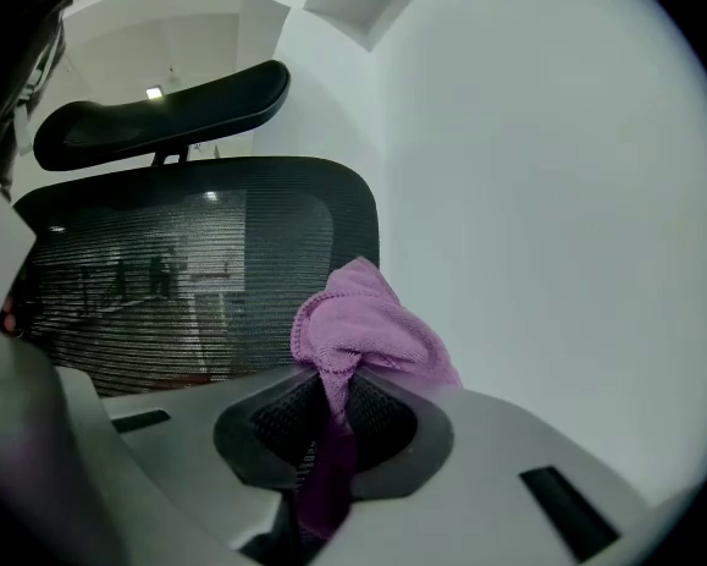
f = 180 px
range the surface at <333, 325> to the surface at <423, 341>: 51 mm
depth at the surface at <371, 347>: 95 mm
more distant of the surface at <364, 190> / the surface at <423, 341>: the surface at <364, 190>
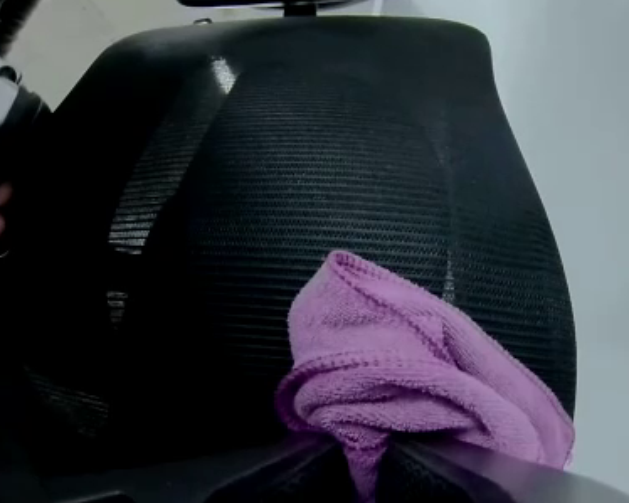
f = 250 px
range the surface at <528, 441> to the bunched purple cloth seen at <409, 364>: 57 mm
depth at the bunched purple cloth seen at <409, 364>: 75 mm
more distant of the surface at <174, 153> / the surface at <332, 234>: the surface at <174, 153>
